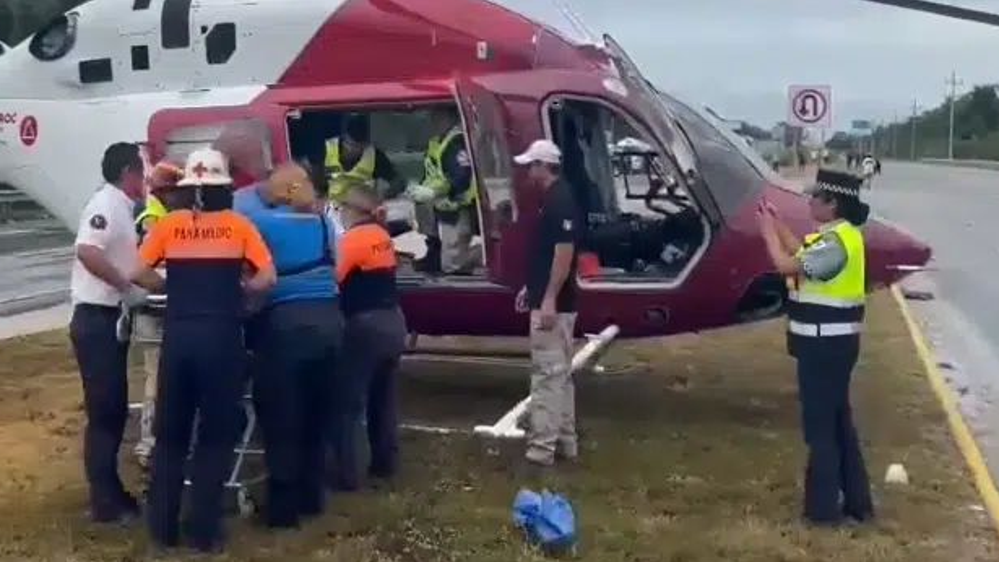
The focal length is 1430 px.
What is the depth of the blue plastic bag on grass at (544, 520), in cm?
686.7
